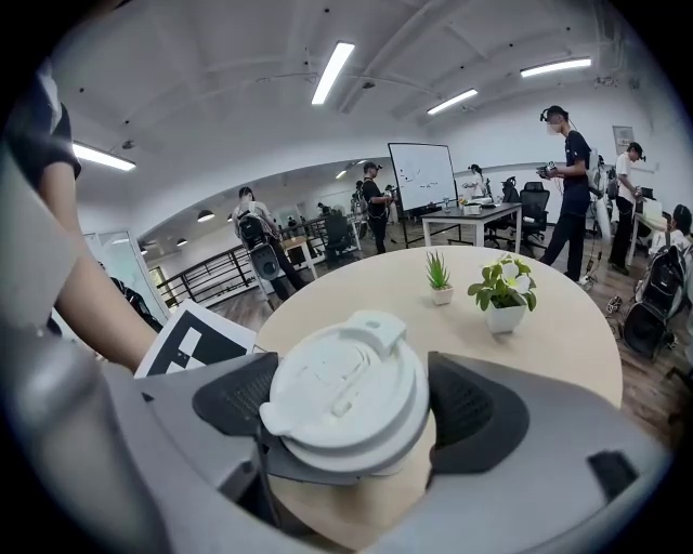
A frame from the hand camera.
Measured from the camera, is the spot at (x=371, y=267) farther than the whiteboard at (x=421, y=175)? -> No.
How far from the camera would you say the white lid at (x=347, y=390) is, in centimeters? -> 6.4 cm.
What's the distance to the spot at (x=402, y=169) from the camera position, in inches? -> 69.4 in.
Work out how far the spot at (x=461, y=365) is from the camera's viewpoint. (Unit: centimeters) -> 5.8 cm.
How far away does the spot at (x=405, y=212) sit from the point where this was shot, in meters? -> 1.947 m.
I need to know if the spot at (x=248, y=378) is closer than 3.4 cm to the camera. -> No.
